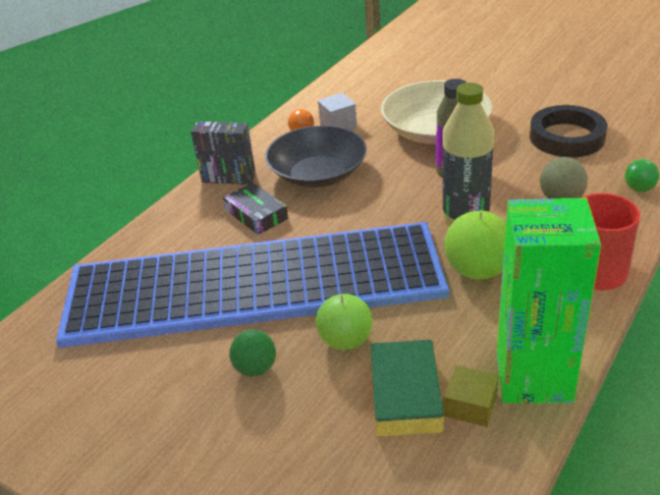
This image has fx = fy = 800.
In the actual world, pixel column 233, row 151 is how far from the ball at column 252, row 353?
A) 36.7 cm B) 77.1 cm C) 53.2 cm
Answer: A
Is the ball at column 252, row 353 nearer to the camera than the box at column 545, row 298, or the other way round?
A) the ball B) the box
Answer: B
What's the distance to pixel column 248, row 288 from the camera position?
A) 26.8 cm B) 168.6 cm C) 49.5 cm D) 91.3 cm
Answer: D
From pixel column 623, row 91, how far is pixel column 371, row 46?
A) 93.6 cm B) 44.4 cm
Answer: B
What distance is pixel column 179, row 375 from the camera at?
A) 84.0 cm B) 380.6 cm C) 178.8 cm D) 810.3 cm
Answer: A
What's the range from the camera to pixel column 150, row 271?
A) 22.0 cm B) 58.4 cm C) 35.8 cm D) 95.1 cm
Answer: D
How much farther into the scene does pixel column 371, row 46 lie than pixel column 470, row 312?
A) 89.9 cm B) 242.6 cm C) 54.7 cm D) 147.7 cm
Answer: C
Give me the range from the camera to pixel column 233, row 151.
A) 73.0 cm B) 107.8 cm C) 33.5 cm D) 49.4 cm
Answer: B
